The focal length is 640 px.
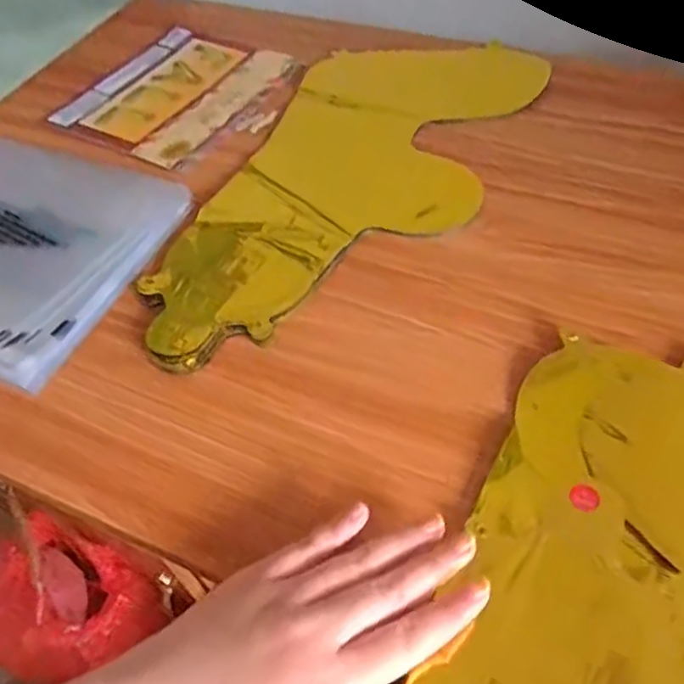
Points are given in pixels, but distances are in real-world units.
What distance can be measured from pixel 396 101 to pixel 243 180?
160 millimetres

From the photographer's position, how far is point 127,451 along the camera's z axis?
1.244 feet

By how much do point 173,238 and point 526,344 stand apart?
0.266 metres

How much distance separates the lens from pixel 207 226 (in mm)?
488

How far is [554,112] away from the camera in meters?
0.544

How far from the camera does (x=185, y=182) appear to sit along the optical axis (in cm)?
52.0

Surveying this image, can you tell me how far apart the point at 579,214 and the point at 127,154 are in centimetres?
37.0

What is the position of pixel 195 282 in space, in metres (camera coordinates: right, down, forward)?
(-0.102, -0.042, 0.447)

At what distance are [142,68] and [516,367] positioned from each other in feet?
1.559

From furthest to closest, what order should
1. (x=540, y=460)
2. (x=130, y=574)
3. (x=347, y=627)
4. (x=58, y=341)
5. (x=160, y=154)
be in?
(x=130, y=574)
(x=160, y=154)
(x=58, y=341)
(x=540, y=460)
(x=347, y=627)

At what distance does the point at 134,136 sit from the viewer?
56.0 cm

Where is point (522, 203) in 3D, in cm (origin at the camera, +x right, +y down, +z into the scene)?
(13.7, -10.5, 48.7)

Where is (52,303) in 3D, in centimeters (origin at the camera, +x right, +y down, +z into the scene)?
(-19.9, -2.7, 44.1)

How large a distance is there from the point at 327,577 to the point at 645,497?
0.172 m

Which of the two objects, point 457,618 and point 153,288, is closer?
point 457,618

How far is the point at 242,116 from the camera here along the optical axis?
0.572m

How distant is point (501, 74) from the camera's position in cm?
57.2

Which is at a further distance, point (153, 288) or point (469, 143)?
point (469, 143)

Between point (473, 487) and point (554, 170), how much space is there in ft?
0.922

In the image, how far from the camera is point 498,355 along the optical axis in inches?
15.65

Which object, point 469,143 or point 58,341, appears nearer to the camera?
point 58,341

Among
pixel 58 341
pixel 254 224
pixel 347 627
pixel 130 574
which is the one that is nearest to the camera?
pixel 347 627

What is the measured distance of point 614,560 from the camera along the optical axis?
317mm
